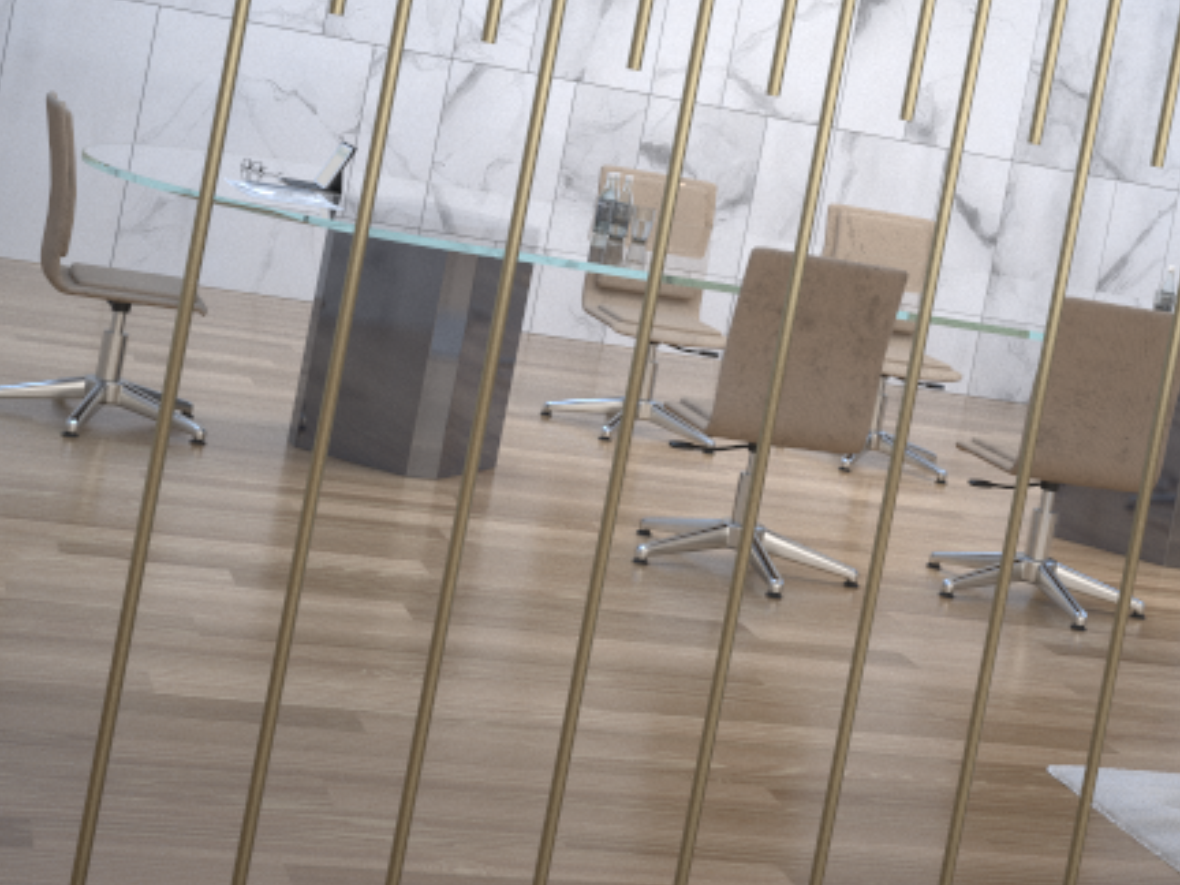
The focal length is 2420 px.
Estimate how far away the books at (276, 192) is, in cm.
748.3
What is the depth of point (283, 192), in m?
7.591
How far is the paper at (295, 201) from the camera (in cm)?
737.7
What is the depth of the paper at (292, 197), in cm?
737.7
